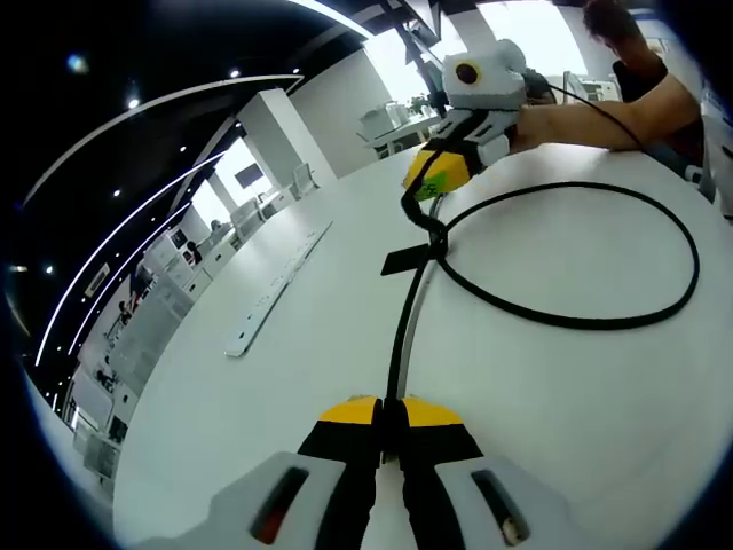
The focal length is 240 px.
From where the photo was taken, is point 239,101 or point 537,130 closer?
point 537,130

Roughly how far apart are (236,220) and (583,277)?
2.690 meters

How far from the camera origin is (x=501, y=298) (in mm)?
148

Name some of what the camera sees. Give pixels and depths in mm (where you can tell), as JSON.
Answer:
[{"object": "black charging cable", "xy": [573, 319]}, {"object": "long pale flat strip", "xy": [278, 292], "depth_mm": 316}, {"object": "white desk", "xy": [286, 378], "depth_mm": 184}, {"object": "dark flat strip", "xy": [403, 260], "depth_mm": 233}]

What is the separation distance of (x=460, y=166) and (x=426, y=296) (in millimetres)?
108

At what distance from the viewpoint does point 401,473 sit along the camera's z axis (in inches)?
3.70

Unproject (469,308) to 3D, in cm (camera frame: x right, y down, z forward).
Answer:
(5.6, 1.8, 15.5)

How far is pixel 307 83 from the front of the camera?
3.673 metres

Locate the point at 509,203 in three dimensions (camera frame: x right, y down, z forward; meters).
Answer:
(0.131, -0.083, 0.223)

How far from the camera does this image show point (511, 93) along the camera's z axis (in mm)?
147

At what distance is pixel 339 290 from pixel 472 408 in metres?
0.179

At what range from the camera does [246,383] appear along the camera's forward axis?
204 mm

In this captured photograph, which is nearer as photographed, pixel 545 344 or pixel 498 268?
pixel 545 344

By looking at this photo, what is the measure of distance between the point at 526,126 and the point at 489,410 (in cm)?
27.5

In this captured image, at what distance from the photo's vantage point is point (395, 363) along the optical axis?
0.140m

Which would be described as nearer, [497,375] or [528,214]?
[497,375]

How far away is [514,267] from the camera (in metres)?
0.160

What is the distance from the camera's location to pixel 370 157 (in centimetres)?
476.3
